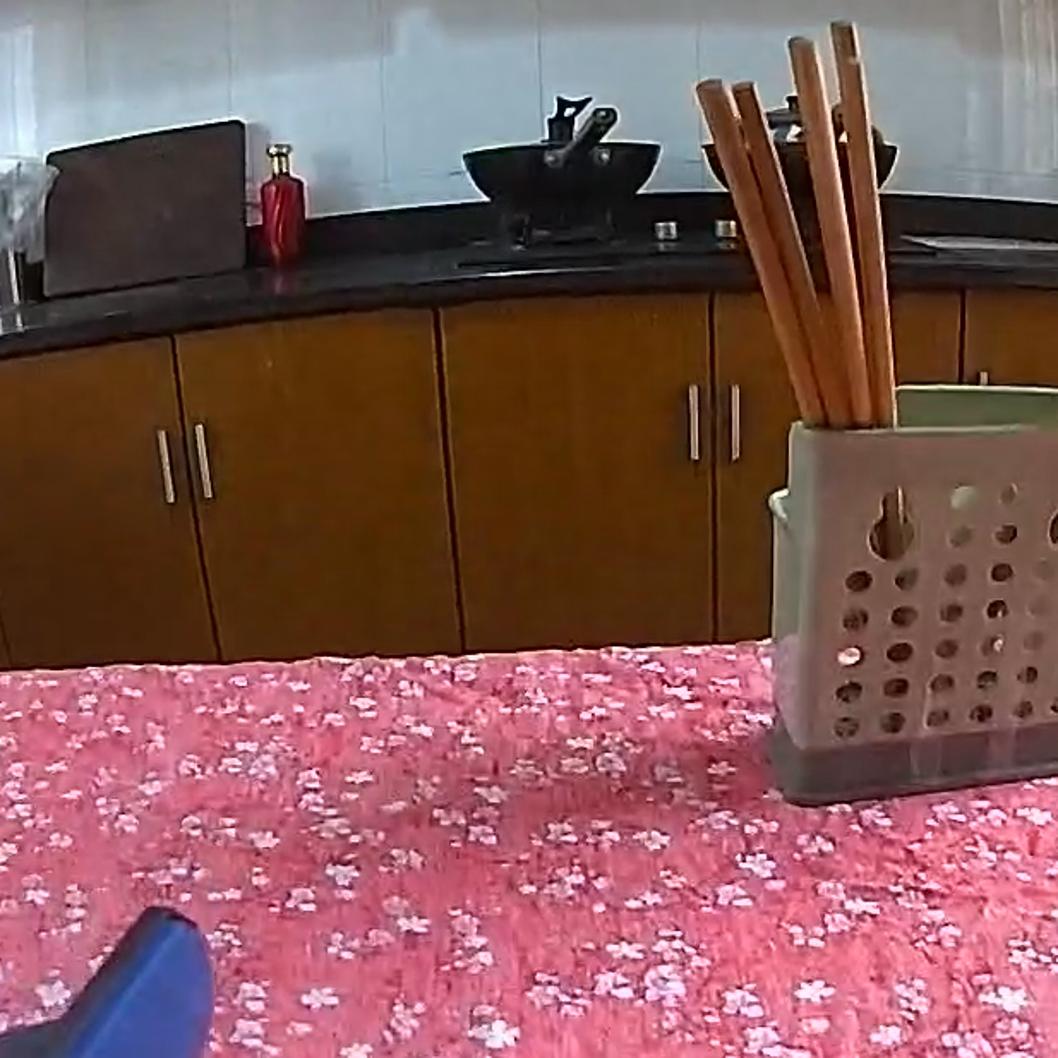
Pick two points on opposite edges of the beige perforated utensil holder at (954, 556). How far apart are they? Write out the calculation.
Physical size ≈ 15.7 cm
Opposite edges: (959, 386), (959, 786)
Size in the image = 786 - 386 = 400 px
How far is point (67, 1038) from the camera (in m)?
0.081
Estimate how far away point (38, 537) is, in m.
1.421
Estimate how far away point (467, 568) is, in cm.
153.0
